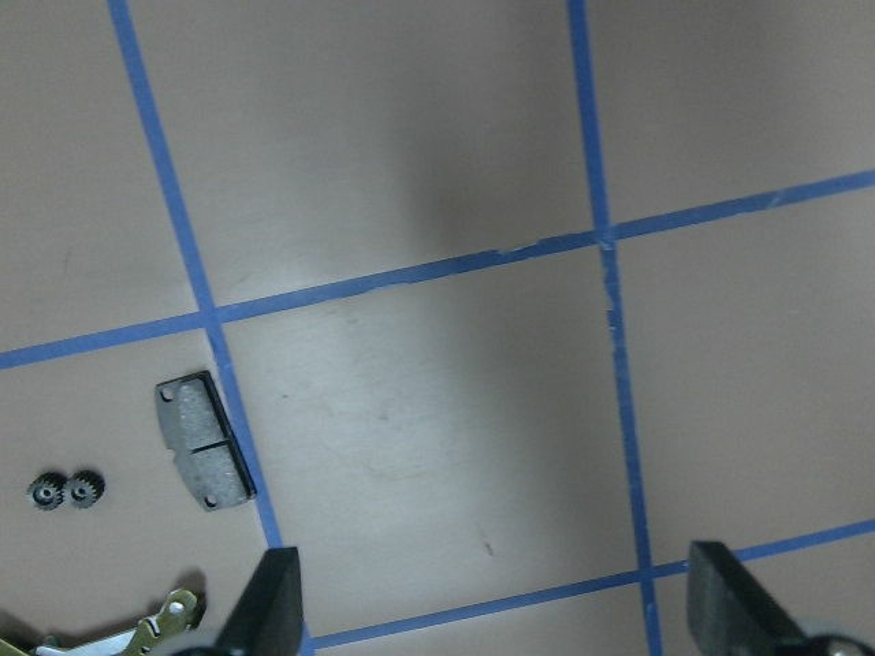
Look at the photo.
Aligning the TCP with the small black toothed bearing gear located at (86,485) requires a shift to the left.
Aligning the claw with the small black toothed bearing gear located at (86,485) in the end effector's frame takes 0.234 m to the left and 0.065 m down.
